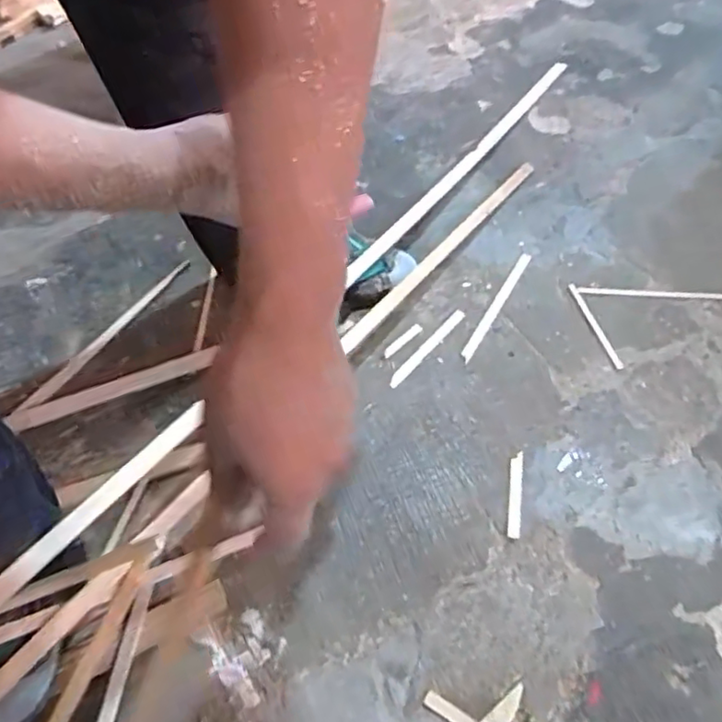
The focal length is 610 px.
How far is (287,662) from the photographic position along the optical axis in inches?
22.80

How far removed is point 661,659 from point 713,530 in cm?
14.9

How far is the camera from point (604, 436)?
2.297 ft

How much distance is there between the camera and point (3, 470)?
0.523m

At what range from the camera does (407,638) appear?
58.6cm

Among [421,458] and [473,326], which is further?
[473,326]

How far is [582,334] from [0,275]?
820 millimetres

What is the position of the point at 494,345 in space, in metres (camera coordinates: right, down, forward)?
(0.169, -0.019, 0.779)

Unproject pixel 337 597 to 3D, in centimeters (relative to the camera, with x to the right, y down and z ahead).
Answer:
(-2.3, 23.6, 61.2)

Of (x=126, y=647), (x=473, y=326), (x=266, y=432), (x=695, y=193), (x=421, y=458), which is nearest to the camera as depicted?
(x=266, y=432)

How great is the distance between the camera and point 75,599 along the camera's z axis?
1.838ft

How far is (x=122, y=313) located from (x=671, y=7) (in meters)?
1.277

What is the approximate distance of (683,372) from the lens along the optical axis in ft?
2.409

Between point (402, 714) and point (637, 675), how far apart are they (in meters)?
0.215

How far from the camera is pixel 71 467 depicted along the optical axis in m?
0.706

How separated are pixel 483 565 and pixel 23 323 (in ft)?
2.225

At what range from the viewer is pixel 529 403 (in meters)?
0.730

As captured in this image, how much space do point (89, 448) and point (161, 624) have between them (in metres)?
0.236

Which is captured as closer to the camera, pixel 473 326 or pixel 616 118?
pixel 473 326

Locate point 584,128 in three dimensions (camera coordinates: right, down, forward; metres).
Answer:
(0.381, -0.397, 1.048)

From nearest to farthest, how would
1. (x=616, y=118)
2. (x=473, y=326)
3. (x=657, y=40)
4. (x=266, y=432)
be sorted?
(x=266, y=432), (x=473, y=326), (x=616, y=118), (x=657, y=40)

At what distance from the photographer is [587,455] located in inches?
27.03

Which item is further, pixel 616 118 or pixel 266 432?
pixel 616 118
